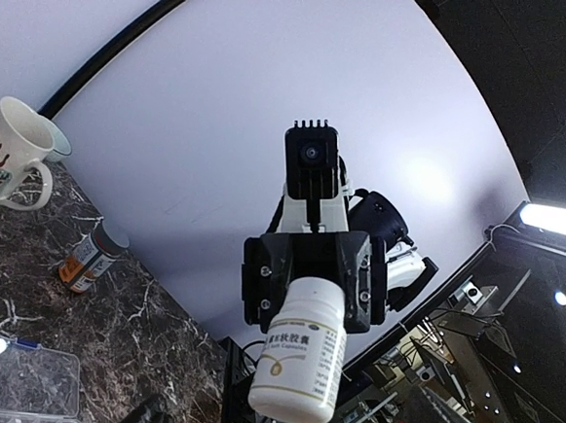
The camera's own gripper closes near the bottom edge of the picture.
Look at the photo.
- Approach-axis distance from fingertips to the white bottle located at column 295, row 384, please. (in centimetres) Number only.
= 1.7
